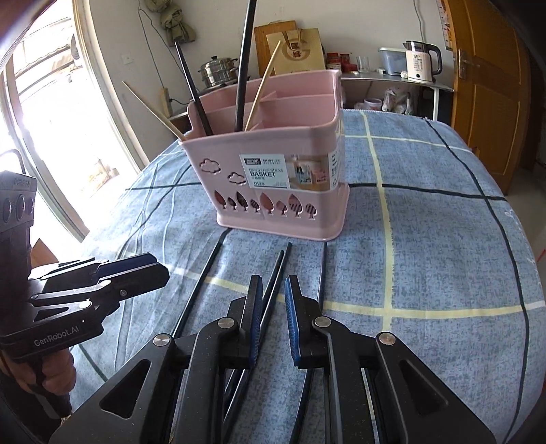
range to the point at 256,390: 11.5 cm
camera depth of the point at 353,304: 14.4 cm
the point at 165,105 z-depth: 115.6 cm
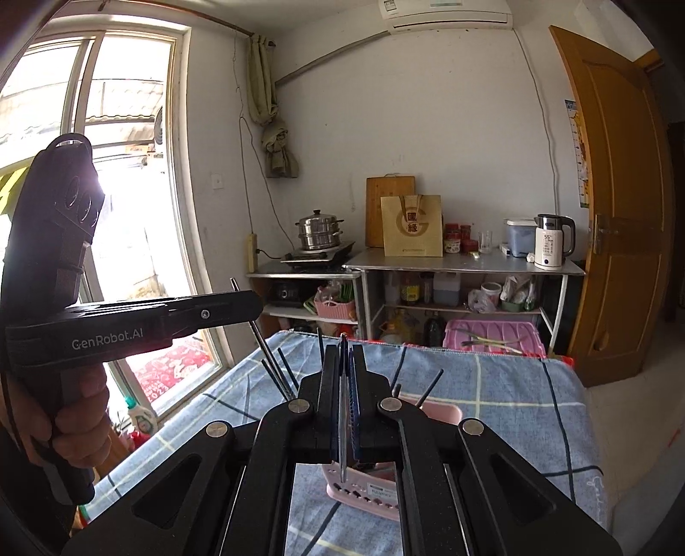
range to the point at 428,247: 128.8 cm
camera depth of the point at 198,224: 122.5 cm
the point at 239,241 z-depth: 147.3 cm
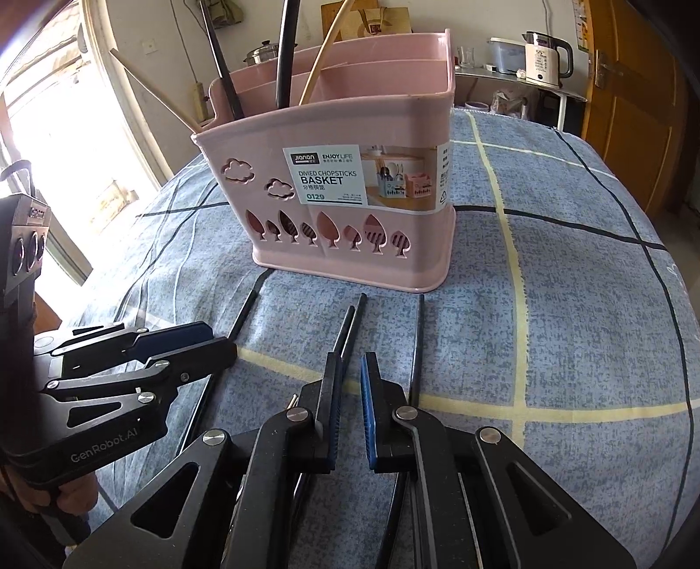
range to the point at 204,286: 19.1 cm
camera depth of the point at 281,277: 18.1 cm
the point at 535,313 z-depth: 12.7 cm
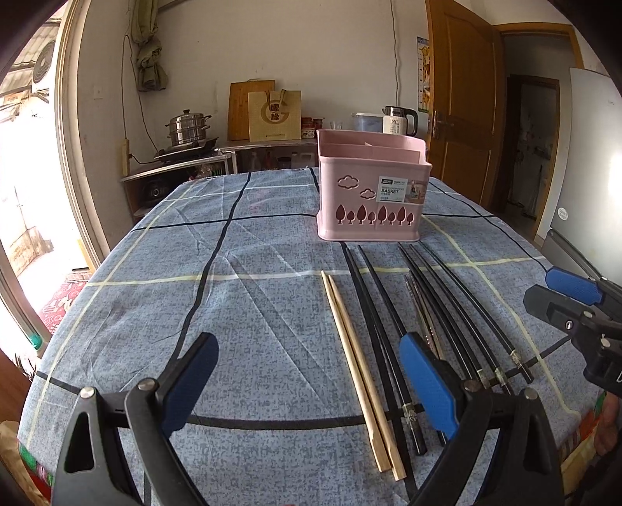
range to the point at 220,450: 10.7 cm
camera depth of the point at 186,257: 28.3 cm
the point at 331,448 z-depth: 11.2 cm
